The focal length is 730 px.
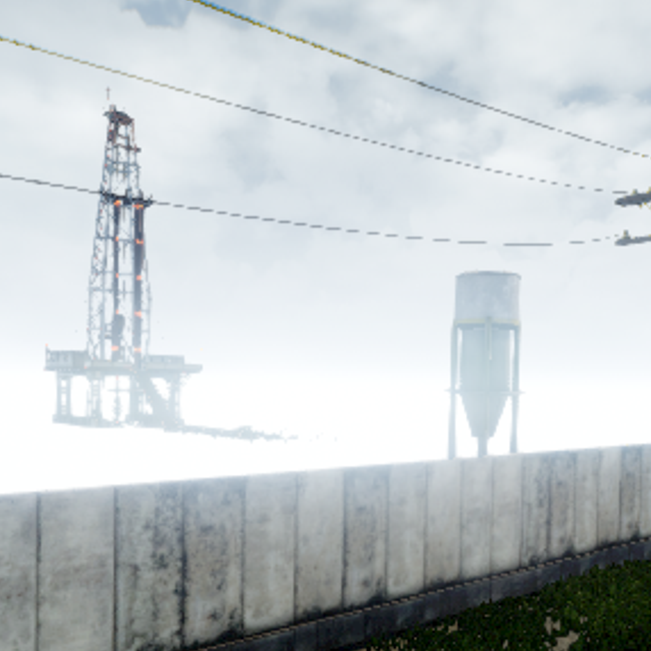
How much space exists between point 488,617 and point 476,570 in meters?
1.22

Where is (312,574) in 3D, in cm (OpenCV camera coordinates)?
(-25, 499, 1380)

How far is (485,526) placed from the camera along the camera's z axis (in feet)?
56.8

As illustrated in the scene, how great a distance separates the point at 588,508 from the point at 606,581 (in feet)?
6.79

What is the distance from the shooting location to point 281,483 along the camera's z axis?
13.4 metres

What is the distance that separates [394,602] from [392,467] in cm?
293

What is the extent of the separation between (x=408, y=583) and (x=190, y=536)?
5758mm

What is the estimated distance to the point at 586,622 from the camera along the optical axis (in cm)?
1602

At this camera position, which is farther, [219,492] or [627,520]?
[627,520]

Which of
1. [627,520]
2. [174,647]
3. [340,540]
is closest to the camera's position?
[174,647]

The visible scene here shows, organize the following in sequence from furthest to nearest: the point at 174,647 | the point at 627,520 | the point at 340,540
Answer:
the point at 627,520 → the point at 340,540 → the point at 174,647

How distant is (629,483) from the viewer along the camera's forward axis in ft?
71.6

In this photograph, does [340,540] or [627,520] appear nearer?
[340,540]

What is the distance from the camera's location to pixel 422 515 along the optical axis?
1588 centimetres

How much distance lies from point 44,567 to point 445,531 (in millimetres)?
9175

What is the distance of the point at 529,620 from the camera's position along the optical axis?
1604 cm

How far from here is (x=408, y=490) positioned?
15.6 meters

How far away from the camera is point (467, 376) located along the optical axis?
1877 inches

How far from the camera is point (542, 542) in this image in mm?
18824

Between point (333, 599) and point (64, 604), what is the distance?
18.2ft

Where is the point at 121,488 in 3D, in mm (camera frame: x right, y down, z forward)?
(-3274, 2699, 11385)

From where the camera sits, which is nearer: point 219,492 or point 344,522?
point 219,492

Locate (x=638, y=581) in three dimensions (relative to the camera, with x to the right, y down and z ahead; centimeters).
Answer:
(836, 698, 1898)
